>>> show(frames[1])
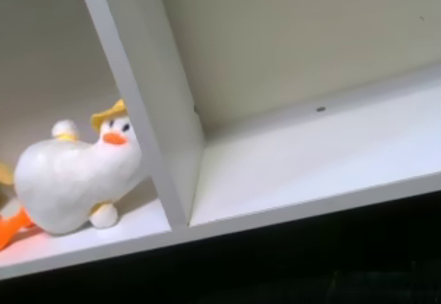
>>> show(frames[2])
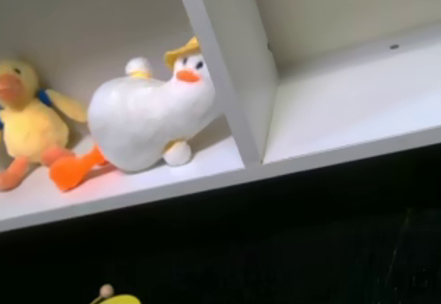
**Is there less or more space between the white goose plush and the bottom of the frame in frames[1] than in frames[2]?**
Less

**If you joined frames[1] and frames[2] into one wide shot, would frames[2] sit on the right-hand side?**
No

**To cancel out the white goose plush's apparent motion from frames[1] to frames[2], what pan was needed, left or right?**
Right

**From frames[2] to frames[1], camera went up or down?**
Up

